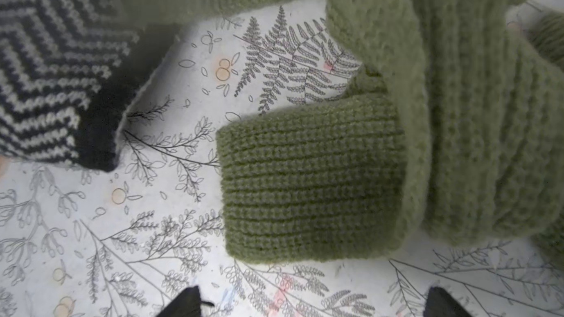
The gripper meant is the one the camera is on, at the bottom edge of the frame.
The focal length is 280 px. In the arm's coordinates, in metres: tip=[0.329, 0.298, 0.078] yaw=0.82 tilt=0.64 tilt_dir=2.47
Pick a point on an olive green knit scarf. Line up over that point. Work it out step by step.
Olive green knit scarf: pixel (306, 189)
Where the gripper would land: (320, 261)
Error right in the image ≈ -0.006 m
Error up in the image ≈ 0.038 m
Image right, in the arm's axes = (cos(yaw), sin(yaw)) = (cos(0.82), sin(0.82)) = (0.682, 0.731)
Image up, in the arm's axes = (-sin(yaw), cos(yaw)) = (-0.731, 0.682)
Move = error right × image right + error up × image up = -0.006 × (0.682, 0.731) + 0.038 × (-0.731, 0.682) = (-0.032, 0.022) m
Target = tip + move = (0.329, 0.298) + (-0.032, 0.022) = (0.297, 0.320) m
Distance to move = √((-0.032)² + 0.022²) = 0.039 m
Lined up before the move (within 0.02 m)? 0.039 ≥ 0.02, so no
